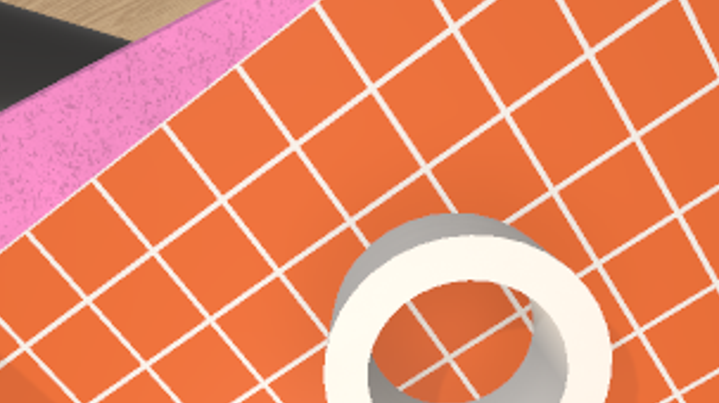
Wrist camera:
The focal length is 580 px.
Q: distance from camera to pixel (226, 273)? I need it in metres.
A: 0.255 m.
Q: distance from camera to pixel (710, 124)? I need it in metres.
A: 0.243 m.
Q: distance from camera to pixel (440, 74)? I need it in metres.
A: 0.242 m.
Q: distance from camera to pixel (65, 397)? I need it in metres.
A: 0.265 m.
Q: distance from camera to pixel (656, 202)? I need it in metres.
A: 0.248 m.
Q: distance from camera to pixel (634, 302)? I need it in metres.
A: 0.254 m.
